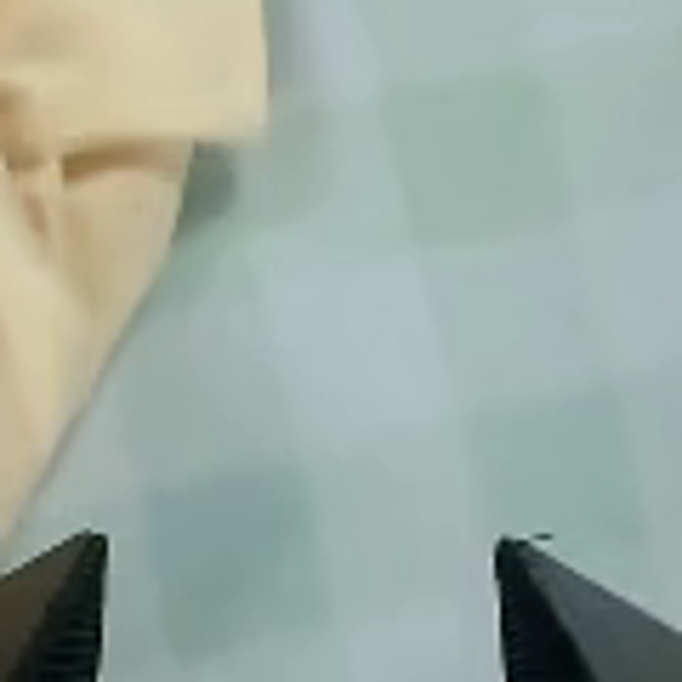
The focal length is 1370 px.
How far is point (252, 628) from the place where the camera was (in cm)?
32.2

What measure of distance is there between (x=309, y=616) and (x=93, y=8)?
15.4cm

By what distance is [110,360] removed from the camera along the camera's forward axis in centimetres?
32.4

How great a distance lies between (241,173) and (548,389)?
0.09m

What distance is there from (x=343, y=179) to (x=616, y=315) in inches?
2.88

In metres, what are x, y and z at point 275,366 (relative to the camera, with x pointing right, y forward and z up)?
(-0.016, 0.325, -0.006)

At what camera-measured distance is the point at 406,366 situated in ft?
1.07

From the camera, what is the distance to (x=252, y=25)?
12.84 inches

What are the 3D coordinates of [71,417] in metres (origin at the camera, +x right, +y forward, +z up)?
(-0.064, 0.323, -0.018)

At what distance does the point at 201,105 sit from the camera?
323 millimetres

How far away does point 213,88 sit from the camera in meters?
0.33

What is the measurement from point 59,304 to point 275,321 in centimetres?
5.1

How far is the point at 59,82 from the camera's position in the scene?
1.057 feet

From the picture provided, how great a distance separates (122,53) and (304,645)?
0.481 ft

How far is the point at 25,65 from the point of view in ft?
1.06

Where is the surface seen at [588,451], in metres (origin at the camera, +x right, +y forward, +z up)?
(0.059, 0.327, -0.027)

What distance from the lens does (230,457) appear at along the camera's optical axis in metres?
0.32

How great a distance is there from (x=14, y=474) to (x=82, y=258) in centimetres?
5.4
